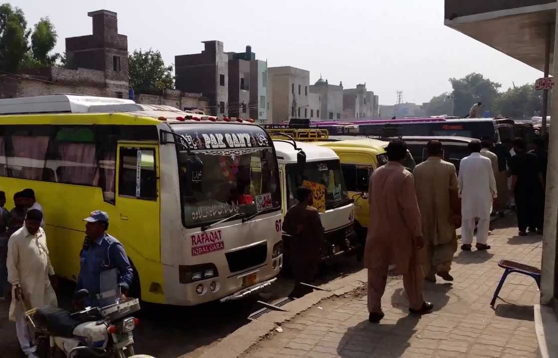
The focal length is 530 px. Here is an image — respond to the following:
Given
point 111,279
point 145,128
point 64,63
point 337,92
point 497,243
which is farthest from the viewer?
point 337,92

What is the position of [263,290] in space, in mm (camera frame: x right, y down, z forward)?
(-225, 1647, 7770)

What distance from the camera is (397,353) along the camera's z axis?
4742 millimetres

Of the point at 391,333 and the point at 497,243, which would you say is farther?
the point at 497,243

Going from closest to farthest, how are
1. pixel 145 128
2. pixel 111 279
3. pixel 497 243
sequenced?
pixel 111 279, pixel 145 128, pixel 497 243

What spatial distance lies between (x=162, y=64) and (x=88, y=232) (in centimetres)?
4542

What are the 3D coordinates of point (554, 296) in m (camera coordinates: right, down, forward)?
(2.32, 0.99, 4.43)

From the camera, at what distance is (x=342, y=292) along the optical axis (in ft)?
22.5

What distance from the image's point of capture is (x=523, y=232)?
10023 millimetres

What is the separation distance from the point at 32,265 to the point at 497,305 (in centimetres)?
509

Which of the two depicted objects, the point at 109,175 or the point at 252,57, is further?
the point at 252,57

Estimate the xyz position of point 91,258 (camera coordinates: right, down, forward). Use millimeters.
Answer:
(-1661, 710, 4664)

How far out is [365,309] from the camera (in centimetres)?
606

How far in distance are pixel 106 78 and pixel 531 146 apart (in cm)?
3198

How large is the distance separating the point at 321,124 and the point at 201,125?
1661cm

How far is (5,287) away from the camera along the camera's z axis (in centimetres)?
747

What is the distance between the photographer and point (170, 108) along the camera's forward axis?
26.9ft

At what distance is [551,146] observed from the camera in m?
4.46

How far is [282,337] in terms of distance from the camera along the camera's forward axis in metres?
5.34

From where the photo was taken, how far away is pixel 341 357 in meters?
4.73

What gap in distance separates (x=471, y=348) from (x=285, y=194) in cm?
385

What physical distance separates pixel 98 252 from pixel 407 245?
9.66 feet

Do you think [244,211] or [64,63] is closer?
[244,211]
